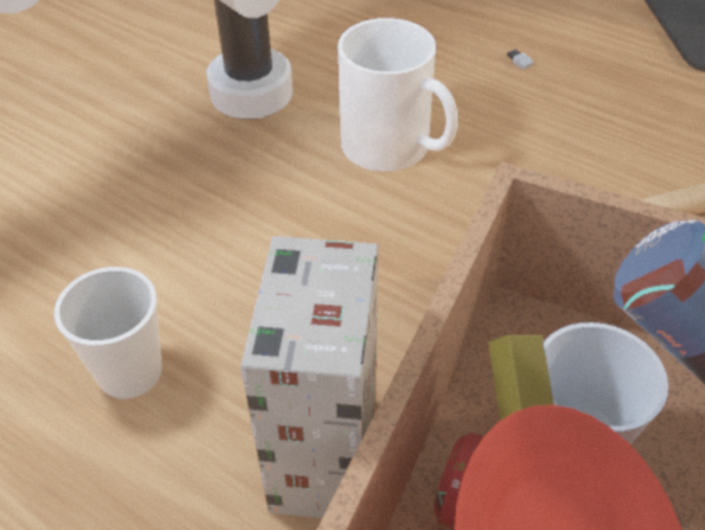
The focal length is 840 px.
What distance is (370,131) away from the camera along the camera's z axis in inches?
29.62

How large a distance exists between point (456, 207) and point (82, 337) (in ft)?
1.104

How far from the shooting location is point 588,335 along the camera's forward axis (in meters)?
0.565

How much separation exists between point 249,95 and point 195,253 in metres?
0.184

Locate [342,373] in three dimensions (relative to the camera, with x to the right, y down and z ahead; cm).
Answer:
(-0.5, 5.5, 43.1)

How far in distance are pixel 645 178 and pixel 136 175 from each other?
0.469 metres

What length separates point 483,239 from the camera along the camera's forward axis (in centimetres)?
55.9

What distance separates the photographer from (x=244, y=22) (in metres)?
0.773

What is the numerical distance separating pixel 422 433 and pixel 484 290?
0.130 m

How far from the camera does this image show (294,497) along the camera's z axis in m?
0.538

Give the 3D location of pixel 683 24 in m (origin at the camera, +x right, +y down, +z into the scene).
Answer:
(0.363, -0.264, 0.924)

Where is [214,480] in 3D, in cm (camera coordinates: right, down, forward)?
(-9.4, 14.7, 57.6)

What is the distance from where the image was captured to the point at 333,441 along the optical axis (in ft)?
1.577

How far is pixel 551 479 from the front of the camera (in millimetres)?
469

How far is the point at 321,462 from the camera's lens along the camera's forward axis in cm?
50.0

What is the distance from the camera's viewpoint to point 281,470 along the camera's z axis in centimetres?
51.4
